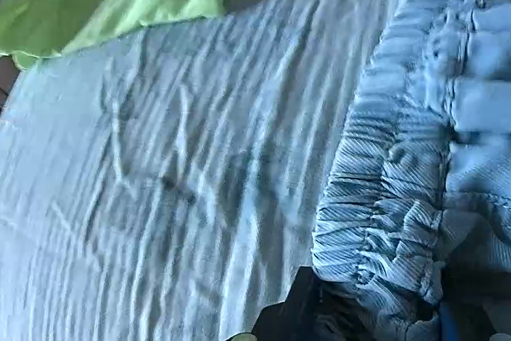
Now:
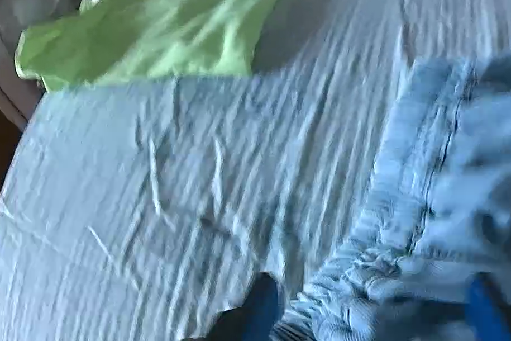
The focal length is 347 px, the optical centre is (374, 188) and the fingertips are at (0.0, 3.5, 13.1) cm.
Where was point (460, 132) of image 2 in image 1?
[481, 32]
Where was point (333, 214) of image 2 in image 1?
[319, 162]
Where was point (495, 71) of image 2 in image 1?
out of view
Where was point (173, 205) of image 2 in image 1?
[135, 169]
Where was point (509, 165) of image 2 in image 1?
out of view
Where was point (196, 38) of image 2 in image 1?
out of view
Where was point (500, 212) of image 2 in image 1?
out of view
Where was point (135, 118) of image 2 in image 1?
[101, 79]
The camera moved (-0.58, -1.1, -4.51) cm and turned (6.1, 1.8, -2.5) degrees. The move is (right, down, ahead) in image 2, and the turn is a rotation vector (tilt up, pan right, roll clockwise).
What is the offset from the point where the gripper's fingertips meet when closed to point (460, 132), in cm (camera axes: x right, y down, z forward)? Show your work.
In image 1: (481, 32)
Lens distortion: too large to triangulate
Depth: about 19.0 cm
Right of the camera: about 4.8 cm
Down from the camera: about -3.2 cm
From the fingertips = (right, down, depth) - fingertips = (4.8, -3.2, 19.0) - (0.0, 3.5, 13.1) = (4.8, -6.7, 5.9) cm
Between the fingers? no
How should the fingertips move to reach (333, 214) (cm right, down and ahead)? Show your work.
In image 1: (319, 162)
Lens distortion: small
Without the rotation = (319, 162) rotated by (-6.1, -1.8, 2.5) degrees = (308, 196)
Disparity in x = 308 - 333 = -25 px
Pixels from centre = 308 - 374 = -66 px
Depth = (focal length * move right - pixels from centre * move ahead) / disparity = (347 * (-0.58) - (-66) * (-4.51)) / (-25) = (-201.26 - 297.66) / (-25) = -498.92 / (-25) = 20.0 cm
Right of the camera = (x - centre x) * depth / focal length = (333 - 374) * 20.0 / 347 = -2.4 cm
Down from the camera = (y - centre y) * depth / focal length = (214 - 188) * 20.0 / 347 = 1.5 cm
From the fingertips = (right, down, depth) - fingertips = (-2.4, 1.5, 20.0) - (0.0, 3.5, 13.1) = (-2.4, -2.0, 6.9) cm
Between the fingers? no
